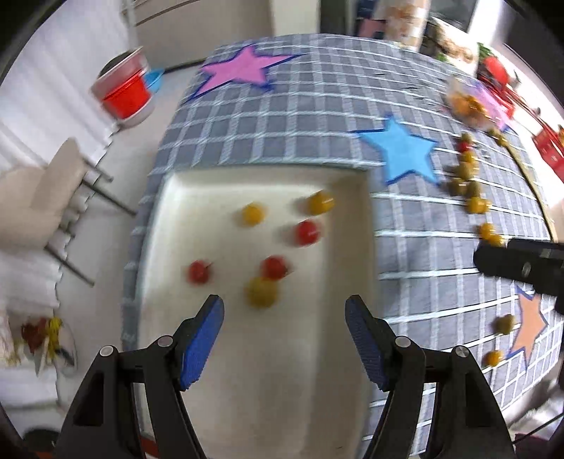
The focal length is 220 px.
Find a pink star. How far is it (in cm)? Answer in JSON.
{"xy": [247, 66], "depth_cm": 31.2}
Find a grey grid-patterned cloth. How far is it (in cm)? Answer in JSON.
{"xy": [345, 83], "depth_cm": 27.5}
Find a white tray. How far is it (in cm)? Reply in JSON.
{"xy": [282, 386], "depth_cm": 16.1}
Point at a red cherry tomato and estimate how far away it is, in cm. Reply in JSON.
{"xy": [306, 230], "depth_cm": 18.5}
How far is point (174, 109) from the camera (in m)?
1.078
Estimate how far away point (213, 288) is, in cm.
19.2
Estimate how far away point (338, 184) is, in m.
0.211
